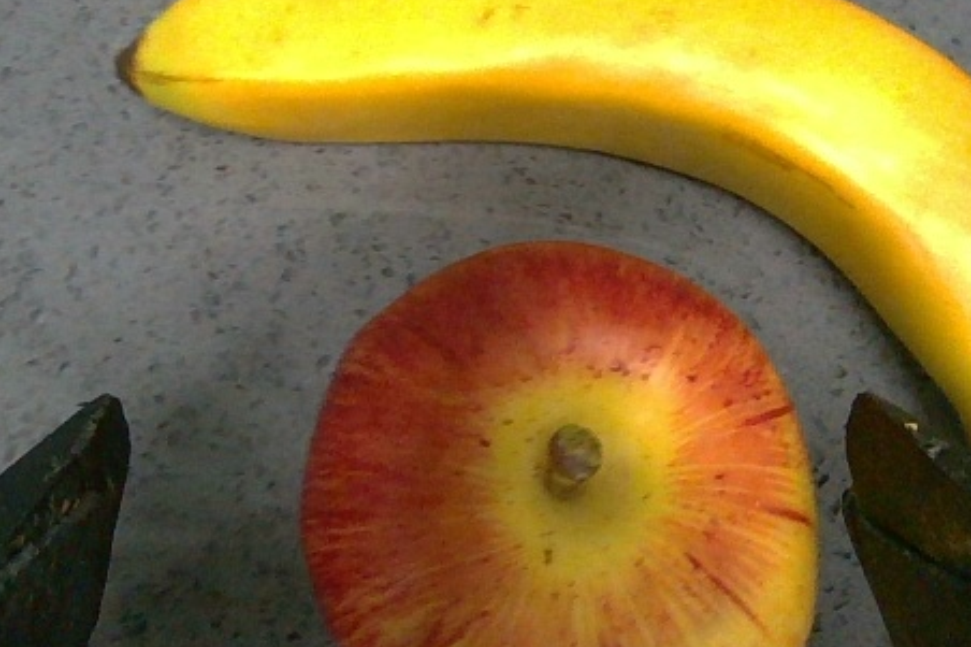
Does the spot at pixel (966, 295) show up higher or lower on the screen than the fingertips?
The spot at pixel (966, 295) is higher in the picture.
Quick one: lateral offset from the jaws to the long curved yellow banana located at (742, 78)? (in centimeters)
5.2 cm right, more or less.
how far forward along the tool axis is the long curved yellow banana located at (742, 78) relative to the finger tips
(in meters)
0.065 m in the pointing direction.
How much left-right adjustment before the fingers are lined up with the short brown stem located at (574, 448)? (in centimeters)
Just about 1.2 cm right.
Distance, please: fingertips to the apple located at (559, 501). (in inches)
It's 0.6 in.
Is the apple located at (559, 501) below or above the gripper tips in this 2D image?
In the 2D image, the apple located at (559, 501) is below the gripper tips.
